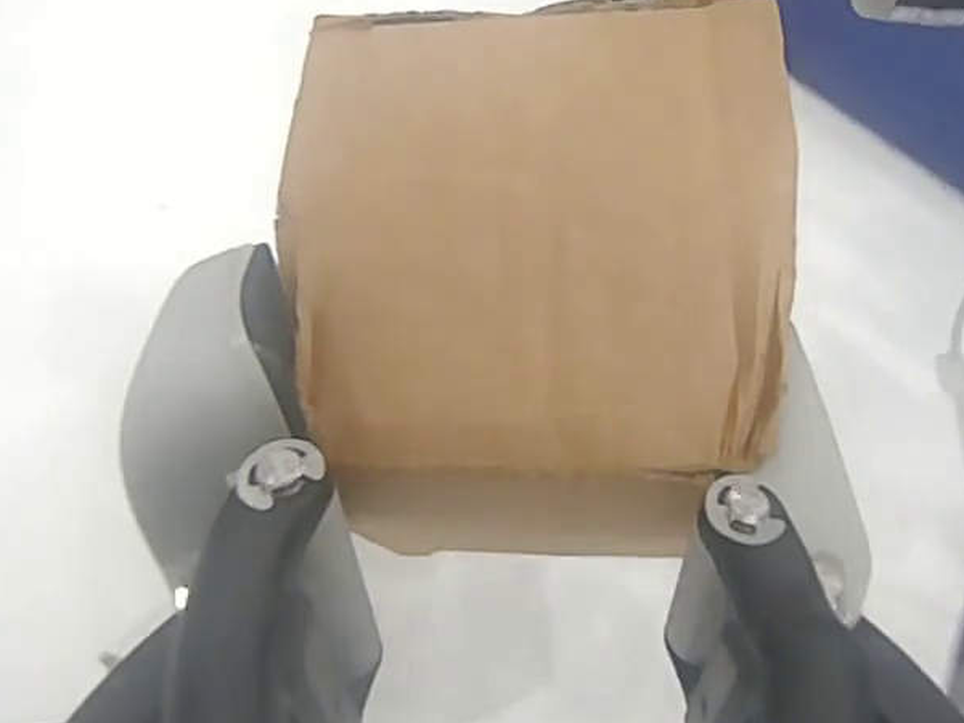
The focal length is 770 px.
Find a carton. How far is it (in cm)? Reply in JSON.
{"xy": [534, 219], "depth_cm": 11.6}
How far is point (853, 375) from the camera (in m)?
0.362
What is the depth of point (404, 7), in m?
0.433
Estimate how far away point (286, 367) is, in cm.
11.3
